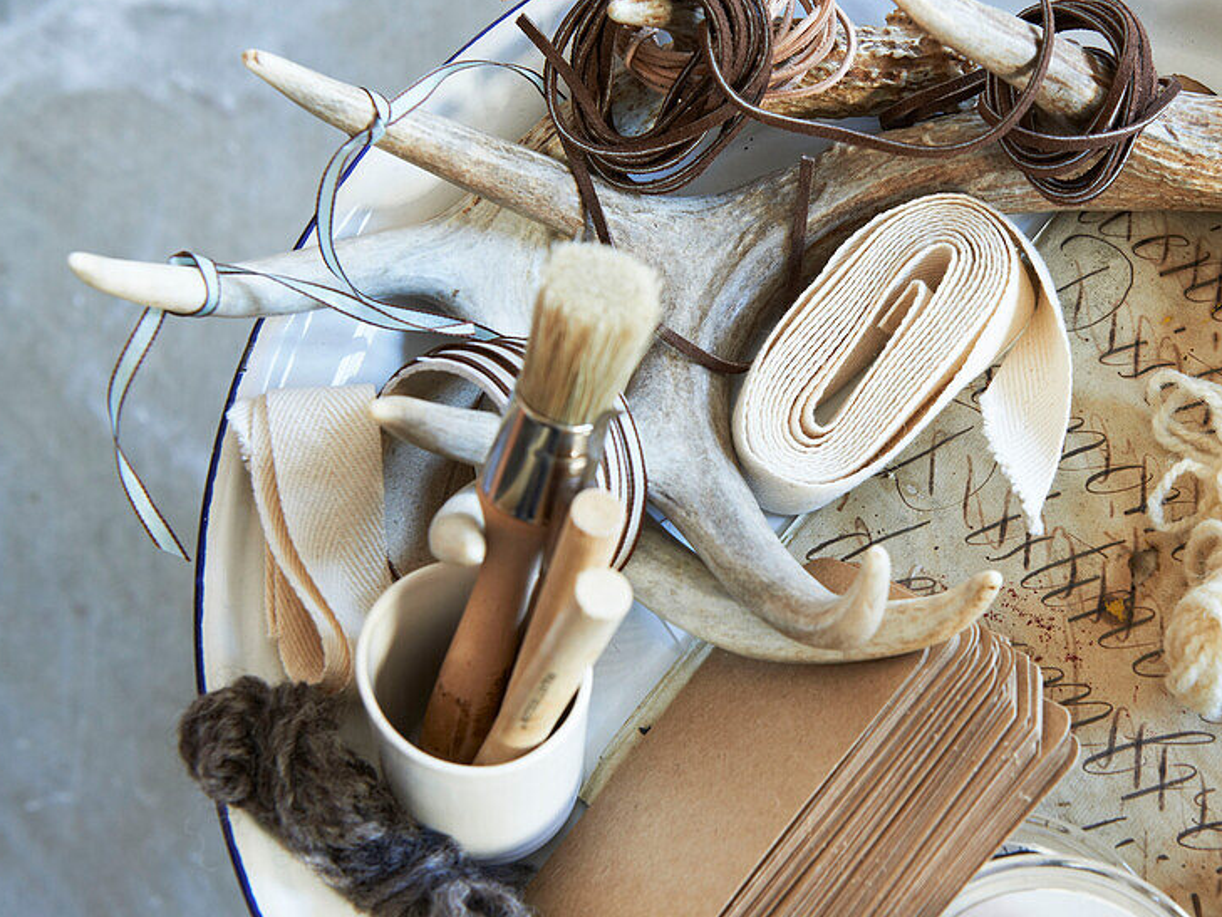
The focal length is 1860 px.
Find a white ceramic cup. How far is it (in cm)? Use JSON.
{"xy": [446, 785], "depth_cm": 48.1}
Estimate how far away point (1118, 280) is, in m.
0.624
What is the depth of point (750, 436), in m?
0.546
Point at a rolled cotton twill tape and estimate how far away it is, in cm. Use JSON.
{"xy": [909, 357], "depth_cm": 55.6}
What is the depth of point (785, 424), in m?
0.550
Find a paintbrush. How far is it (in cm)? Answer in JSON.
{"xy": [540, 468], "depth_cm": 43.5}
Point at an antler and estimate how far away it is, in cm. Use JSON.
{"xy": [748, 277], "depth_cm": 57.5}
